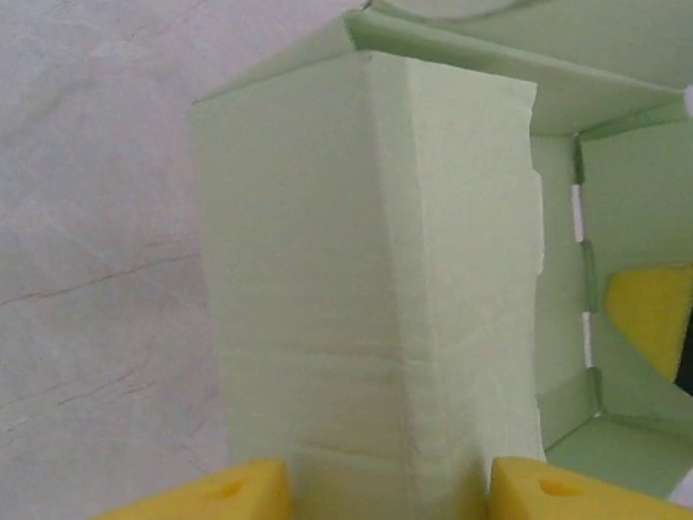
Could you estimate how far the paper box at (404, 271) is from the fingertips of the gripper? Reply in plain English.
My estimate: 34 mm.
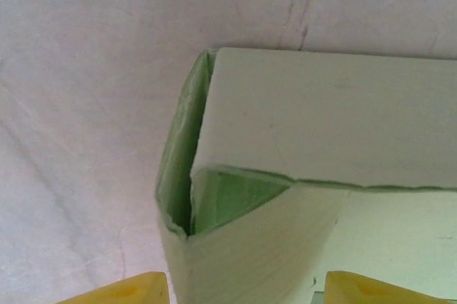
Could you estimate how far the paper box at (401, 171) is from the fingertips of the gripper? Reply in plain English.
My estimate: 56 mm.
